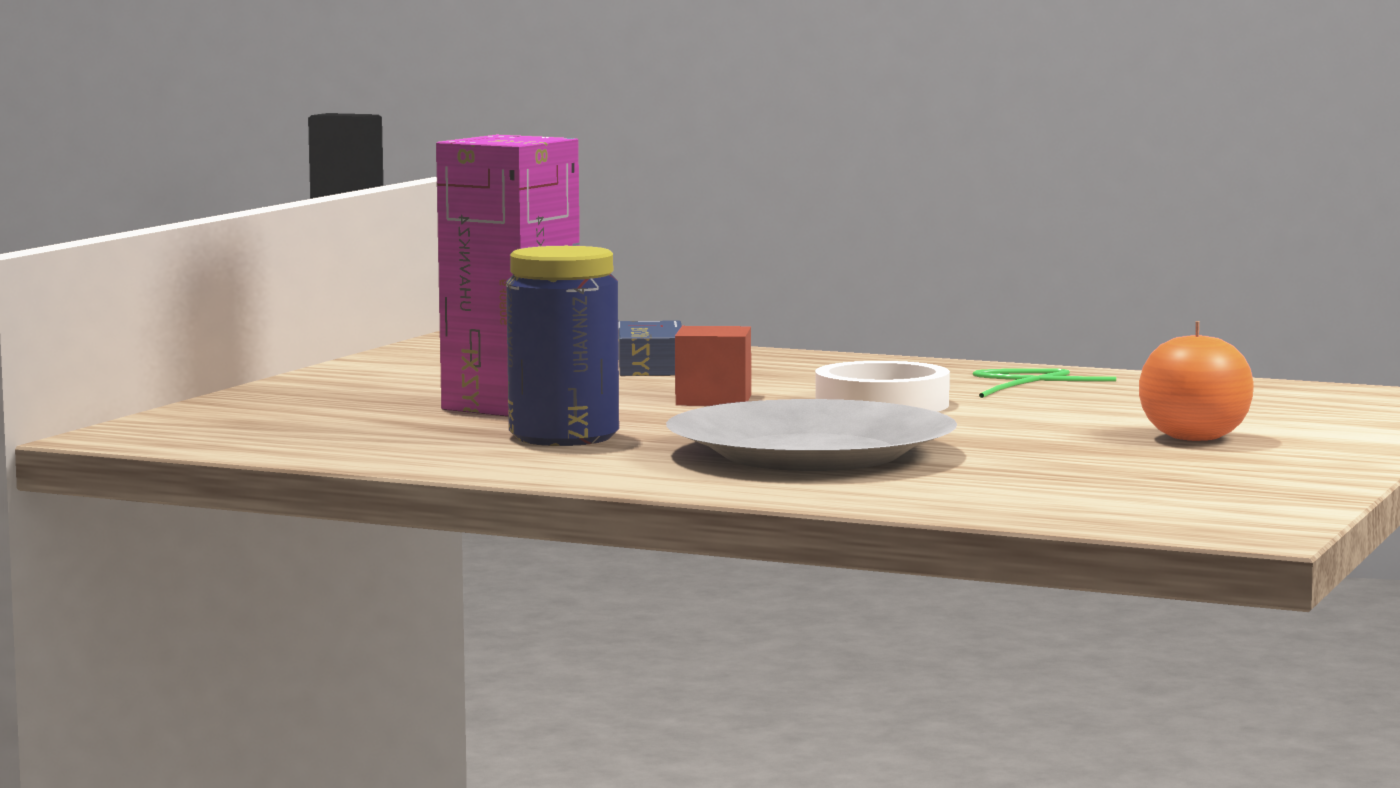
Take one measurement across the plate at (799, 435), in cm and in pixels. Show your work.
Actual size: about 17.0 cm
Opposite edges: (678, 435), (945, 435)
Size in pixels = 945 - 678 = 267 px
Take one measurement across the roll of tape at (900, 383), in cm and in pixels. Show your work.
Actual size: about 9.2 cm
Opposite edges: (816, 375), (948, 389)
Size in pixels = sqrt((948 - 816)^2 + (389 - 375)^2) = 133 px
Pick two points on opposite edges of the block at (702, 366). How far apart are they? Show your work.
Actual size: about 5.3 cm
Opposite edges: (675, 366), (750, 366)
Size in pixels = 750 - 675 = 75 px
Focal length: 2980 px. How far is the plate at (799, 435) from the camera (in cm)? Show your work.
Distance = focal length * actual size / size in pixels = 2980 * 17.0 / 267 = 189.7 cm
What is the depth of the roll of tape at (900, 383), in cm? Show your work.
Distance = focal length * actual size / size in pixels = 2980 * 9.2 / 133 = 206.1 cm
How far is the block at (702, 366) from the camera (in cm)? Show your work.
Distance = focal length * actual size / size in pixels = 2980 * 5.3 / 75 = 210.6 cm
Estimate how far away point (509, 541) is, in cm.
549.4
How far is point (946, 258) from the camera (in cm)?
526.8
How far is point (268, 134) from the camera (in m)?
5.570
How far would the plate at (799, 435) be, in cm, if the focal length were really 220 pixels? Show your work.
Distance = focal length * actual size / size in pixels = 220 * 17.0 / 267 = 14.0 cm
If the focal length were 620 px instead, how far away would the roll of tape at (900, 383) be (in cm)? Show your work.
Distance = focal length * actual size / size in pixels = 620 * 9.2 / 133 = 42.9 cm
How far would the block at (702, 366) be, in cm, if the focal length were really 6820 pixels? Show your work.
Distance = focal length * actual size / size in pixels = 6820 * 5.3 / 75 = 481.9 cm
